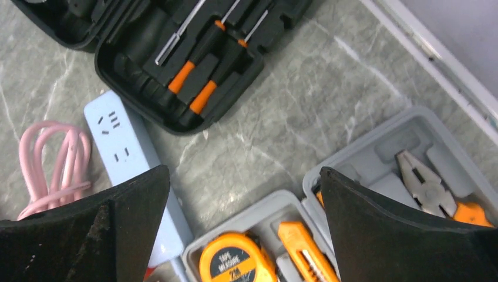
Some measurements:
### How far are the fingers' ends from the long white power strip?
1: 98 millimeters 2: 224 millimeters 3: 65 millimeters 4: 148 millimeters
4

